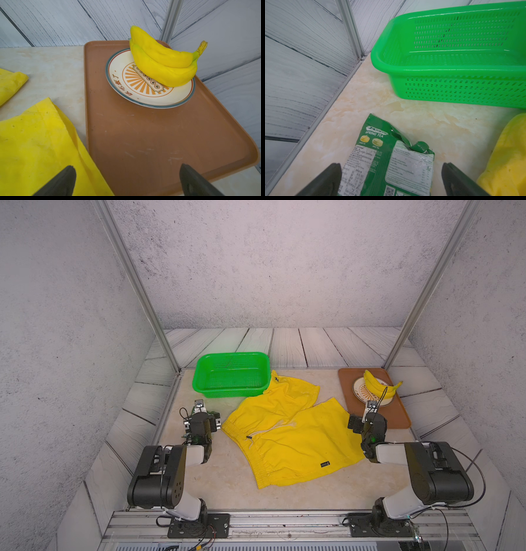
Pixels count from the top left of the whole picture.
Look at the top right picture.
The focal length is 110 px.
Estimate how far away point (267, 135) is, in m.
0.22
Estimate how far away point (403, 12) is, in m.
0.34
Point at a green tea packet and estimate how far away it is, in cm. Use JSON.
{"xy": [380, 152], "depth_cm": 15.5}
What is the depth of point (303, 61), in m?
0.27
